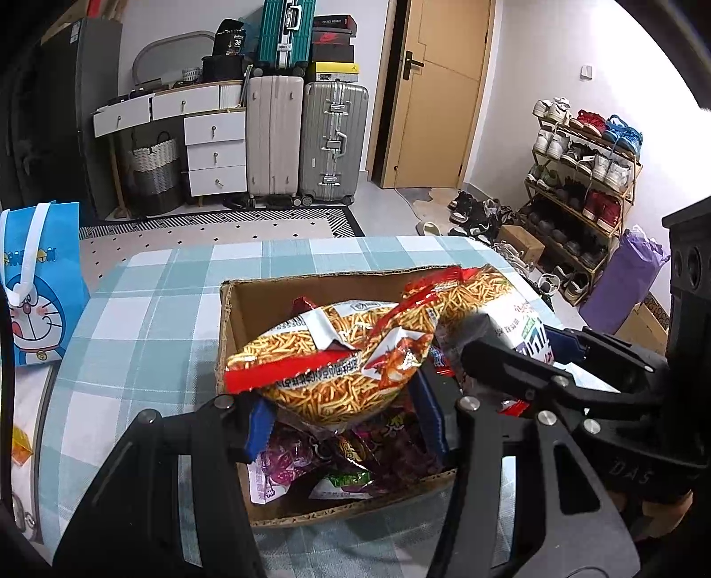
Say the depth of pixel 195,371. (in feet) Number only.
0.9
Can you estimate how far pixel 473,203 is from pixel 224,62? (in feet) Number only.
7.3
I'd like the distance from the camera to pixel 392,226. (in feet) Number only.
6.0
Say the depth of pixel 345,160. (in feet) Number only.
5.8
